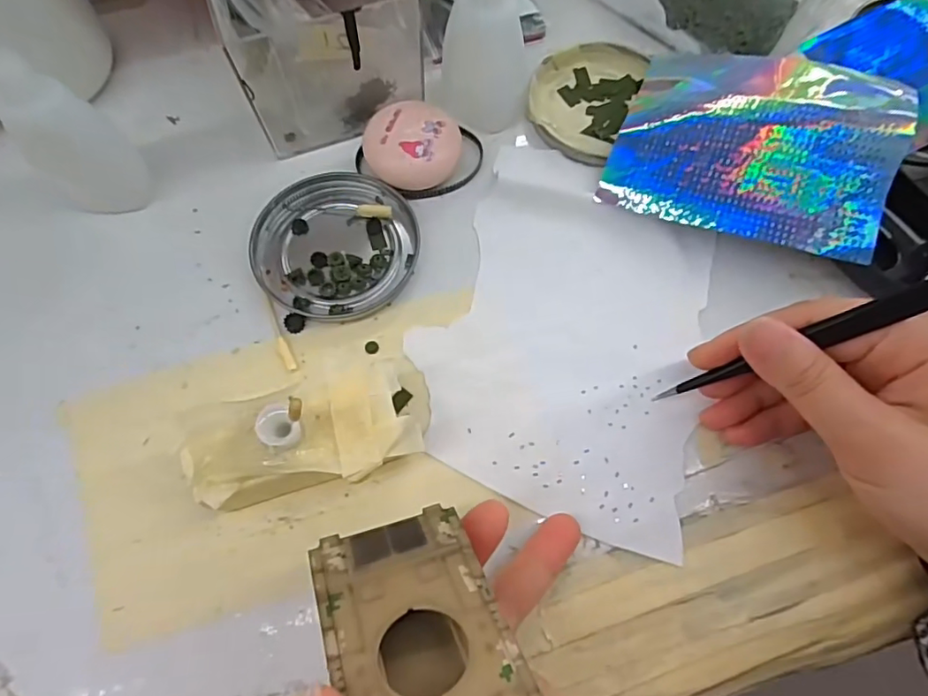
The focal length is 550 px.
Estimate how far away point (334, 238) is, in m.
0.265
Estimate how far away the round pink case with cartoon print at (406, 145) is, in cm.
28.0
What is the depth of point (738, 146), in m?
0.264
